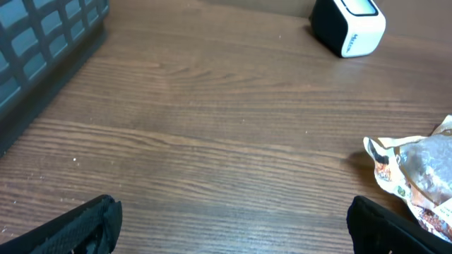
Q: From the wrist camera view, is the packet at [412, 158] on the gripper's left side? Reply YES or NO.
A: NO
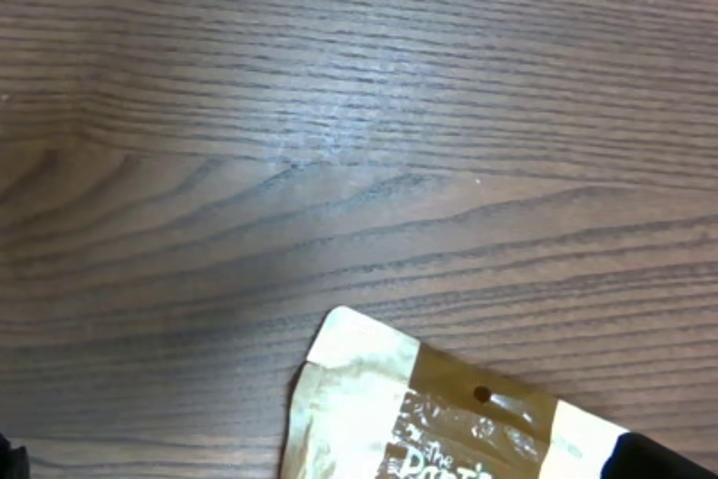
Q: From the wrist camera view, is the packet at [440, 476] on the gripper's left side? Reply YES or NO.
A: NO
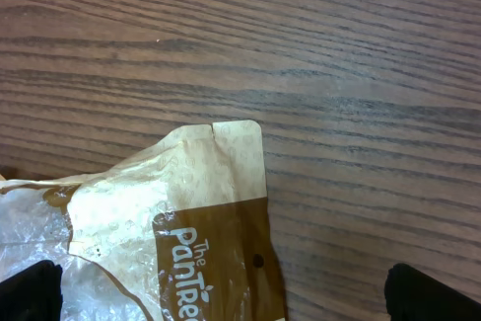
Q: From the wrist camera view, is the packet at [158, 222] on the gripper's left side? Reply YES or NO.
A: YES
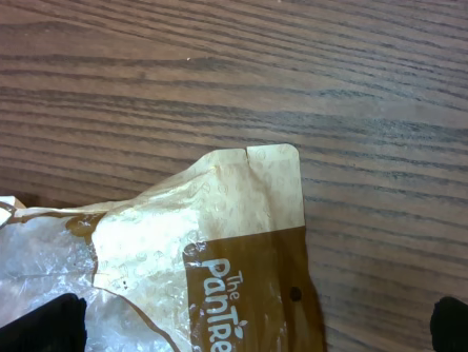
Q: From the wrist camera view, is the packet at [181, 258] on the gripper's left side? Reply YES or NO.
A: YES
